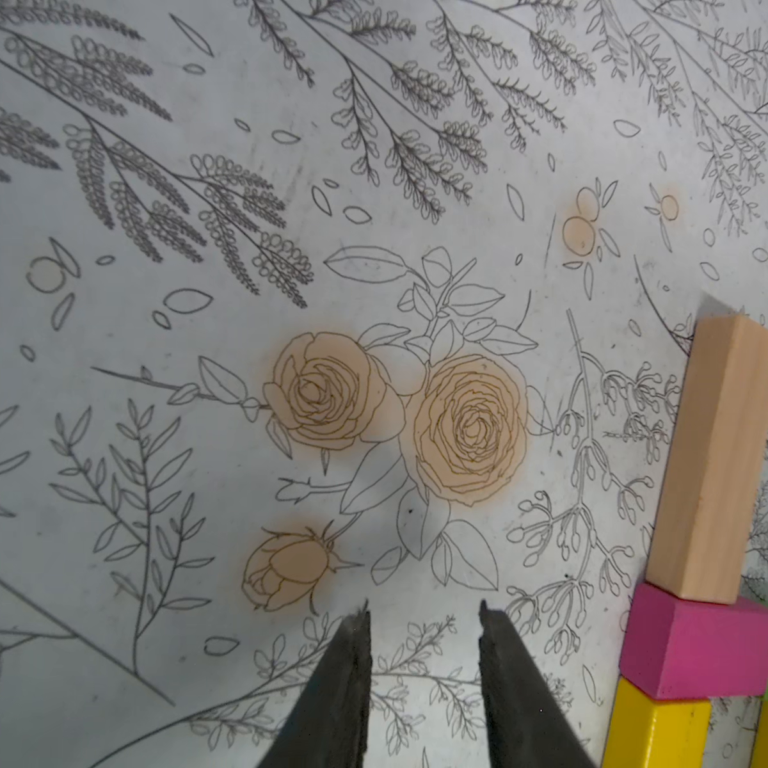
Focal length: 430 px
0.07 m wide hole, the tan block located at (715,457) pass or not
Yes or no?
yes

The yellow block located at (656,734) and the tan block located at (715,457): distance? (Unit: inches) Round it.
3 in

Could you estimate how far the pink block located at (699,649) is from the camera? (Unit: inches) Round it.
5 in

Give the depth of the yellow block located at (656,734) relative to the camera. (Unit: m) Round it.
0.13 m

